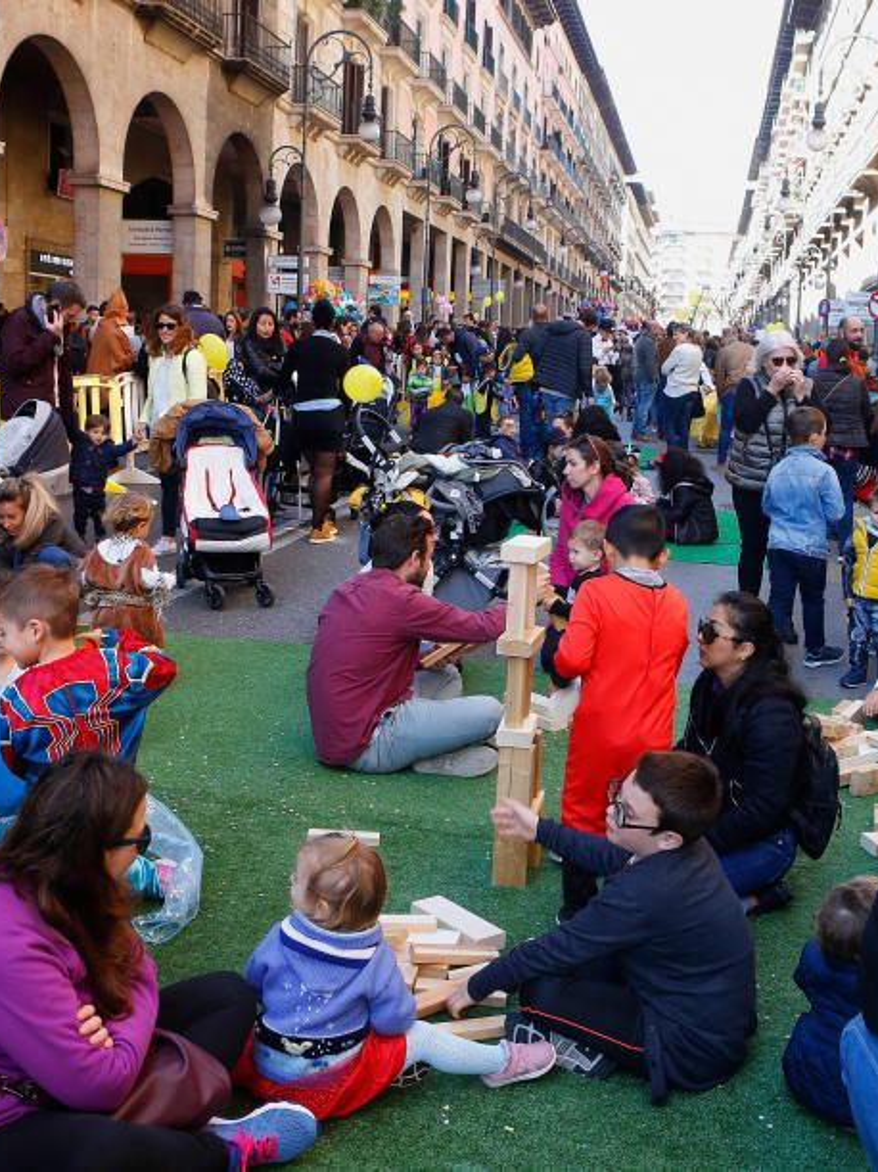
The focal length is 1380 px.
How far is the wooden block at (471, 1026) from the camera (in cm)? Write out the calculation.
Edges: (439, 1027), (505, 1020)
True size ≈ 18.8 cm
Size in the image = √((505 - 439)² + (1027 - 1020)²) = 66 px
Distance from the camera = focal length × true size / size in the image = 1380 × 18.8 / 66 = 393.1 cm
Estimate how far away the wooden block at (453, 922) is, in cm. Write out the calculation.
Edges: (418, 900), (503, 946)
True size ≈ 31.5 cm
Size in the image = √((503 - 418)² + (946 - 900)²) = 97 px
Distance from the camera = focal length × true size / size in the image = 1380 × 31.5 / 97 = 448.1 cm
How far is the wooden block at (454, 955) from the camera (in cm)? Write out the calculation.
Edges: (411, 952), (498, 955)
True size ≈ 26.8 cm
Size in the image = √((498 - 411)² + (955 - 952)²) = 87 px
Distance from the camera = focal length × true size / size in the image = 1380 × 26.8 / 87 = 425.1 cm
